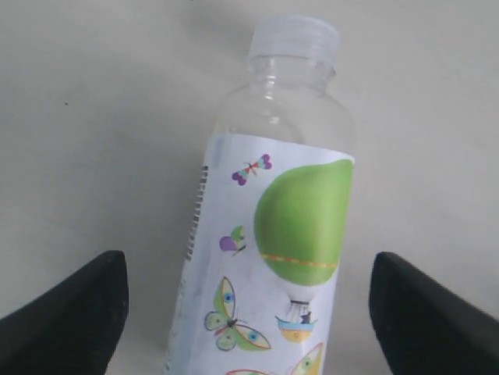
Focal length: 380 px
### How far away is the bottle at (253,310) from the hand's fingertips in centimeters? Round it. Use a full sentence.
The distance from the fingertips to the bottle is 2 centimetres.

